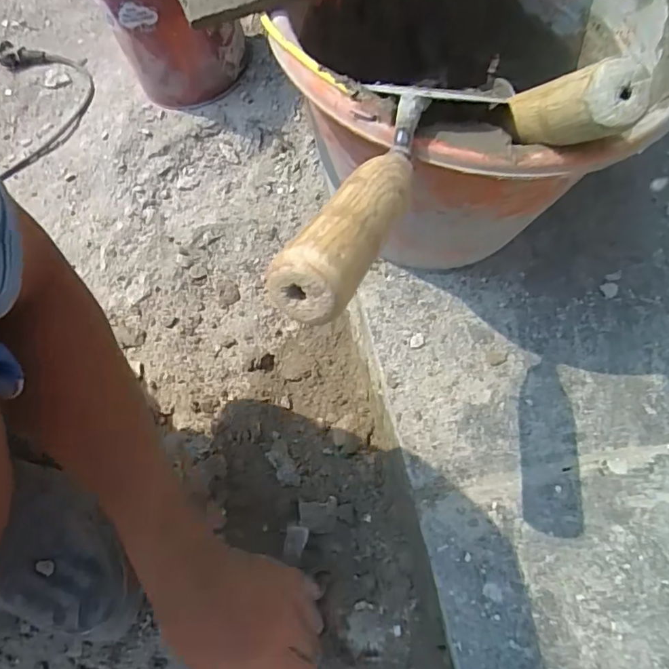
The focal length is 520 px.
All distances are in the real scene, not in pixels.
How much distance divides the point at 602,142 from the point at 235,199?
1.334 ft

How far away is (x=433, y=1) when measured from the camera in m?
0.455

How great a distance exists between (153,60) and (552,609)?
25.21 inches

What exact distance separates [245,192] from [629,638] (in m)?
0.533

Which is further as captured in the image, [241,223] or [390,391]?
[241,223]

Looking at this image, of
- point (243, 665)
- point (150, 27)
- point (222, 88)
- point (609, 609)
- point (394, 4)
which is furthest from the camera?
point (222, 88)

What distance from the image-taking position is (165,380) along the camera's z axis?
20.88 inches

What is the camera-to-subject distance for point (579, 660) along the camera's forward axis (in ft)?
1.202

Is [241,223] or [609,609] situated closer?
[609,609]

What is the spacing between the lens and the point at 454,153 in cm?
29.3

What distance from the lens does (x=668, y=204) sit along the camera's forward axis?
0.527 m

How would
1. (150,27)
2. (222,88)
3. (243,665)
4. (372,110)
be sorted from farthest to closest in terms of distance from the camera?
(222,88), (150,27), (243,665), (372,110)

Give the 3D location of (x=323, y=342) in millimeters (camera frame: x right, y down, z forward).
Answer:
(-12, 9, 562)

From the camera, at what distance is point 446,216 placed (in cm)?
38.5

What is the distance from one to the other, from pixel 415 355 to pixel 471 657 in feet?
0.715

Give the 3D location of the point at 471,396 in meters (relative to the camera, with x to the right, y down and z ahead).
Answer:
(0.112, 0.050, 0.438)

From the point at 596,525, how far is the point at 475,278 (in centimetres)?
21.9

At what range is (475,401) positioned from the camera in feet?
1.432

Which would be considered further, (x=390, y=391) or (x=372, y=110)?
(x=390, y=391)

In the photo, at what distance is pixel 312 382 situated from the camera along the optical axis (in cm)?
54.1

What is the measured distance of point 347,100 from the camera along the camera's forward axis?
0.306 metres

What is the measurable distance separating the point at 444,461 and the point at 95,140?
0.569 metres

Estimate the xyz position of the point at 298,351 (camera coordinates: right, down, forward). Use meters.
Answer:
(-0.040, 0.017, 0.558)
